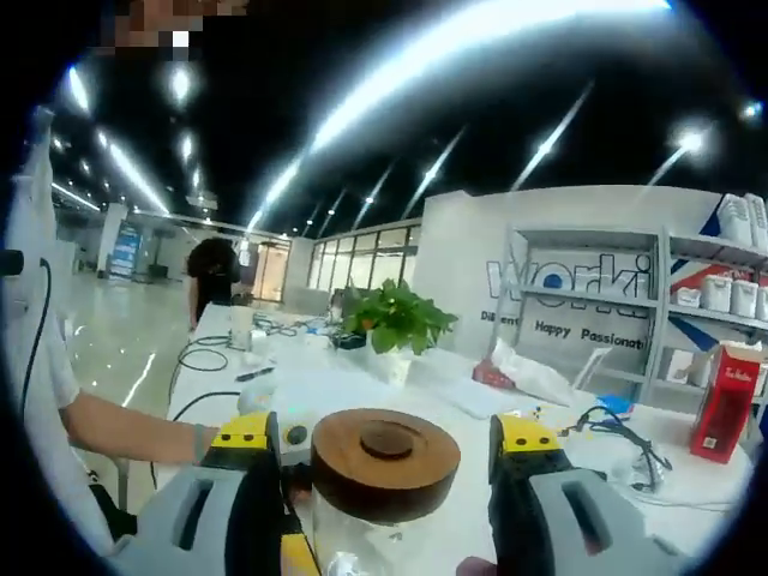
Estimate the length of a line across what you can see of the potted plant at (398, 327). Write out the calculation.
Real span ~ 26.3 cm
Edges: (366, 297), (424, 351)
Span in pixels = sqrt((424 - 366)**2 + (351 - 297)**2) = 79 px
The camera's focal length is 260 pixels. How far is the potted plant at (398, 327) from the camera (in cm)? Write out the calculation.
Depth = focal length * real span / span in pixels = 260 * 26.3 / 79 = 86.6 cm
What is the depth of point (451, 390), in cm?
69.1
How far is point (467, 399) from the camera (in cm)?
63.4
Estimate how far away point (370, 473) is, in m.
0.07
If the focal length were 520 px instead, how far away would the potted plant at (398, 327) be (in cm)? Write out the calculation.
Depth = focal length * real span / span in pixels = 520 * 26.3 / 79 = 173.1 cm
